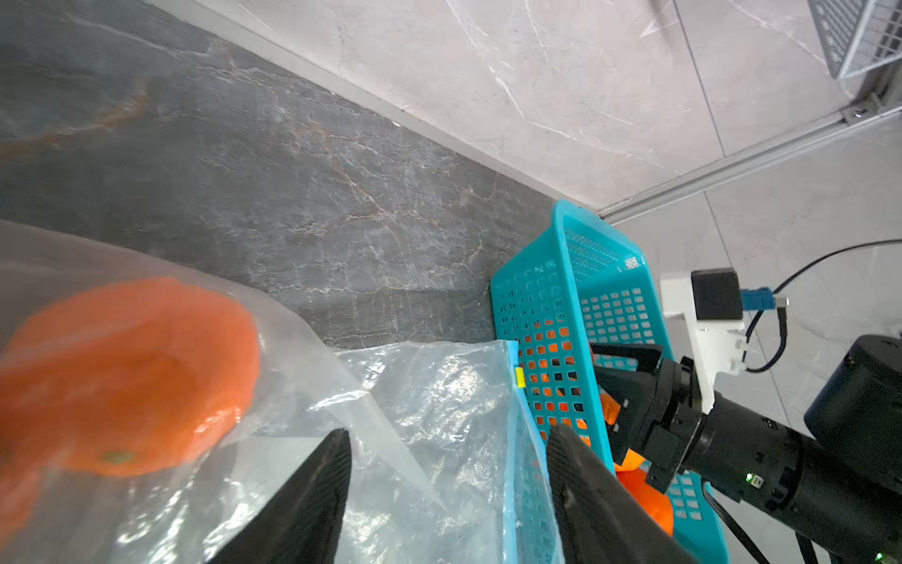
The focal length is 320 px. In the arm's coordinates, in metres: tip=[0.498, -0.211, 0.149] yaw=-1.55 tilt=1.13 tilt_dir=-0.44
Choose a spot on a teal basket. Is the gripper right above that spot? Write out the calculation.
Teal basket: at (574, 294)
Going straight down, the gripper lands at: (294, 446)
Offset right in the image ≈ 0.148 m
Offset up in the image ≈ 0.096 m
Image right, in the arm's axes = (cos(yaw), sin(yaw)) = (cos(-1.55), sin(-1.55)) = (0.021, -1.000)
Image up, in the arm's axes = (-sin(yaw), cos(yaw)) = (1.000, 0.021)
Move = offset right × image right + offset up × image up = 0.148 × (0.021, -1.000) + 0.096 × (1.000, 0.021) = (0.099, -0.146) m
New position = tip + move = (0.498, -0.211) + (0.099, -0.146) = (0.597, -0.357) m
Distance to move = √(0.099² + (-0.146)²) = 0.176 m
Lined up (within 0.02 m)? 0.176 ≥ 0.02, so no
